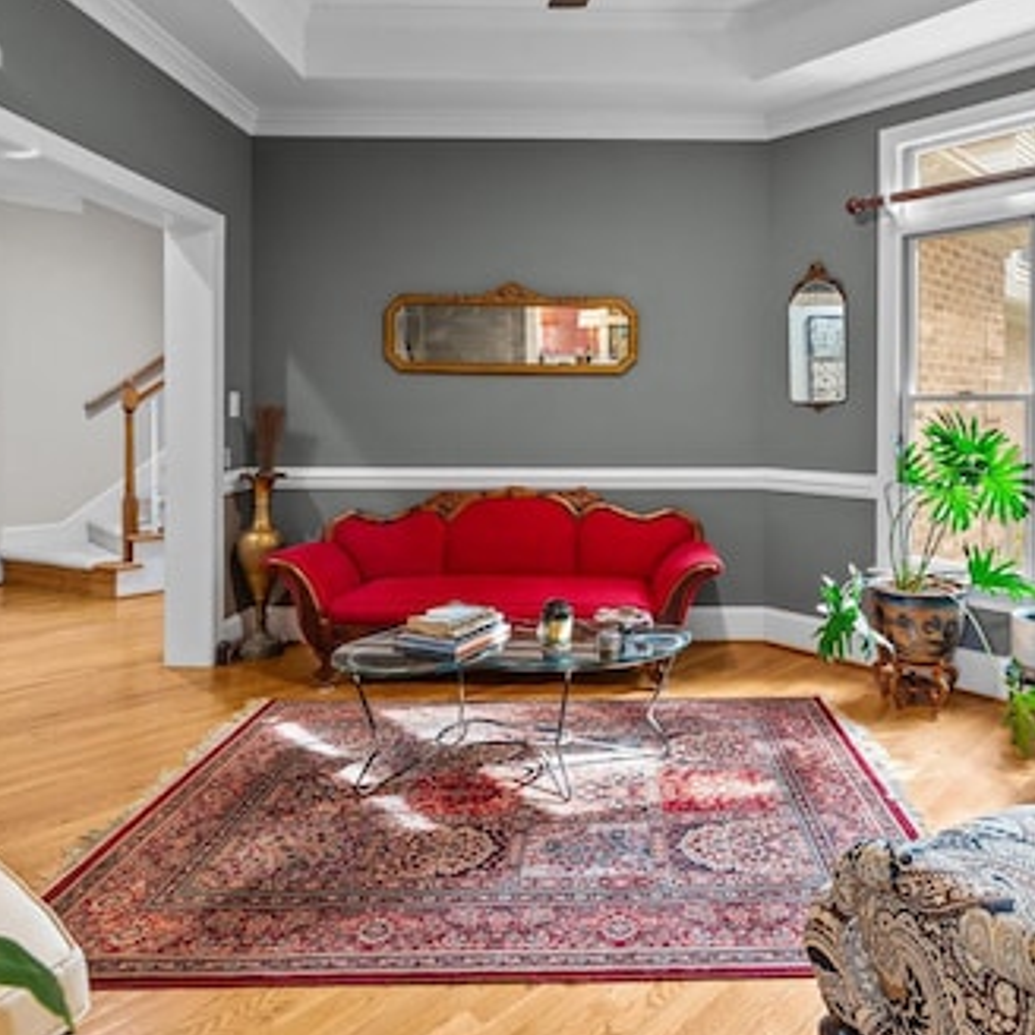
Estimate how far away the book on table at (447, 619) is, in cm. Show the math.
Endpoints: (407, 629), (497, 609)
Actual size ≈ 31.3 cm
Size in the image = √((497 - 407)² + (629 - 609)²) = 92 px
Focal length ≈ 900 px
Depth = focal length × actual size / size in the image = 900 × 31.3 / 92 = 306.2 cm
